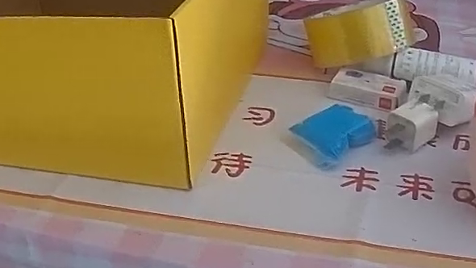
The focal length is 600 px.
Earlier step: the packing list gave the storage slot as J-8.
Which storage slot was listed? Slot J-8
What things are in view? A yellow box, a roll of tape, a blue packet, a small white box, white plugs and a white cylinder are on a printed cloth.
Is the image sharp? No, it is somewhat soft and grainy, though the main objects are still clear.
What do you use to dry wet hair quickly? A hair dryer
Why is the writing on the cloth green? The writing on the cloth is not green; it is red.
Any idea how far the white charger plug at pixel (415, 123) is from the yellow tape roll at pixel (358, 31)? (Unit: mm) 106 mm
